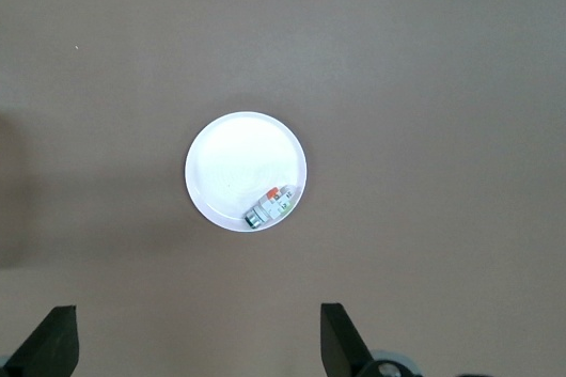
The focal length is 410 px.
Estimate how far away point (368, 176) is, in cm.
64.3
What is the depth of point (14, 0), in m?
0.612
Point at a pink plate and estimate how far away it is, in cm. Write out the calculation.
Position in the image: (246, 172)
Edges: (203, 128), (288, 214)
Apparent size = √((288 − 203)² + (214 − 128)²) = 121 px
Physical size ≈ 18.3 cm
Depth = focal length × physical size ÷ apparent size = 410 × 18.3 ÷ 121 = 62.0 cm
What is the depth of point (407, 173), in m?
0.643
